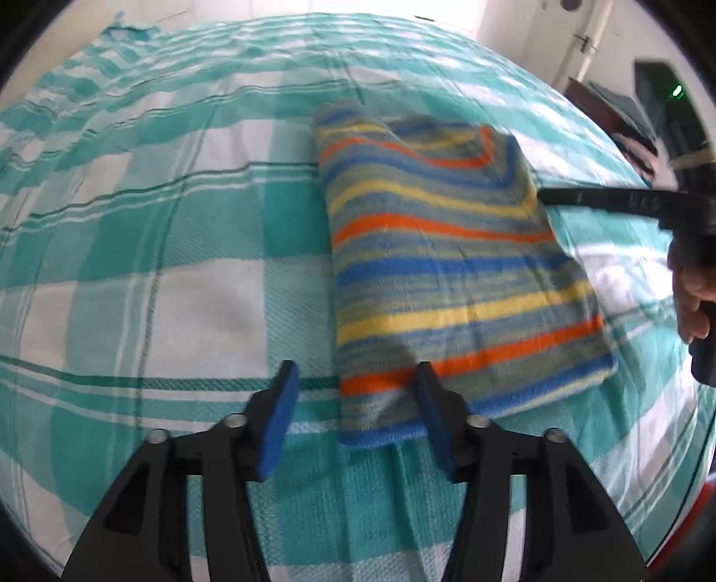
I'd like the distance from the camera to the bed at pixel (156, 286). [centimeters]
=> Depth: 13.7 centimeters.
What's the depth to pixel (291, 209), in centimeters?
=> Roughly 17.0 centimeters from the viewpoint.
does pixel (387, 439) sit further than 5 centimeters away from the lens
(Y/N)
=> Y
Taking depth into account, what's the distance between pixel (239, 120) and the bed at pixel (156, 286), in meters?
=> Looks like 0.194 meters.
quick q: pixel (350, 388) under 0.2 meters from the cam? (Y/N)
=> Y
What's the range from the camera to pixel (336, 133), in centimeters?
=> It's roughly 18.3 centimeters from the lens.
